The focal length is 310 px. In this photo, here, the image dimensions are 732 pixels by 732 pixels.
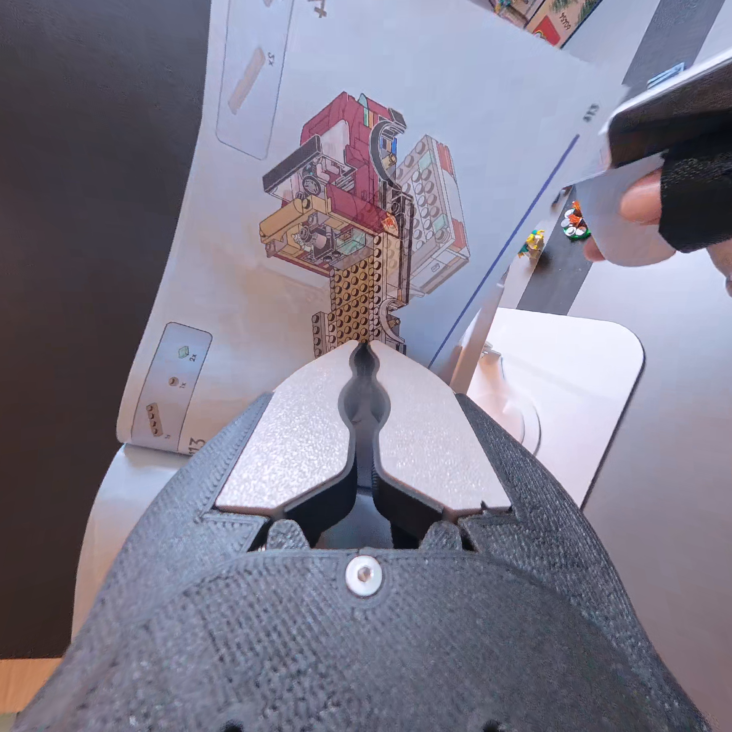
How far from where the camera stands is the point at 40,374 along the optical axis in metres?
0.116

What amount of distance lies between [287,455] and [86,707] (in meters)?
0.045

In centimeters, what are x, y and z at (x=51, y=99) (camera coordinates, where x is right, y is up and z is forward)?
(-10.5, 8.9, 10.3)

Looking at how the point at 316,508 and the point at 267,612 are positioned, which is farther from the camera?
the point at 316,508

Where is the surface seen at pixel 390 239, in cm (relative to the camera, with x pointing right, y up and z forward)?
(1.0, 5.3, 12.9)

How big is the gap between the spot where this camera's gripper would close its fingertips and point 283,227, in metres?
0.060

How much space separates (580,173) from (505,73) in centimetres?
4.4

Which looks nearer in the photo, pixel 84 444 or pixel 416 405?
pixel 416 405

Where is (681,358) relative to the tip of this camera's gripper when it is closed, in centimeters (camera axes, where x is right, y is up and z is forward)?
(20.8, -0.5, 5.8)

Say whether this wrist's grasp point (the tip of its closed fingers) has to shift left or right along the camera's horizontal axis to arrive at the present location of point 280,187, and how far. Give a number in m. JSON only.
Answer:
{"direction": "left", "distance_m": 0.031}

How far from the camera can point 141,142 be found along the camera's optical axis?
4.38 inches

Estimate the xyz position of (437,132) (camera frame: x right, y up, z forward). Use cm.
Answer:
(2.3, 7.3, 9.7)

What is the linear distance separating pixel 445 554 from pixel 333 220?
0.117 metres

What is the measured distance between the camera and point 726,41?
215mm

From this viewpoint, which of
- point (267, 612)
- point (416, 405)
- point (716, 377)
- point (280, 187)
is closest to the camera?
point (267, 612)

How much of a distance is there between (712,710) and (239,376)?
303 millimetres

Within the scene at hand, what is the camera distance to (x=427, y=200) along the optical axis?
0.411 ft

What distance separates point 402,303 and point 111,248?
115 millimetres

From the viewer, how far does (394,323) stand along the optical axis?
14.2cm

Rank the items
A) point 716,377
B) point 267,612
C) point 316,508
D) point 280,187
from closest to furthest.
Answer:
1. point 267,612
2. point 316,508
3. point 280,187
4. point 716,377

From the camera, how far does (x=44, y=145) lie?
0.342ft

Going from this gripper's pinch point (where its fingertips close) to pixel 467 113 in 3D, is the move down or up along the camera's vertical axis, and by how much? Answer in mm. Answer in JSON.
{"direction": "up", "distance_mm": 68}

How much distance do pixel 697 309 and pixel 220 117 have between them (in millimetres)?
286

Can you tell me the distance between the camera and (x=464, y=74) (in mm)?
90

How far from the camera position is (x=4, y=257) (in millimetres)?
106

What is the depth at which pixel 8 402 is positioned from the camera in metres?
0.115
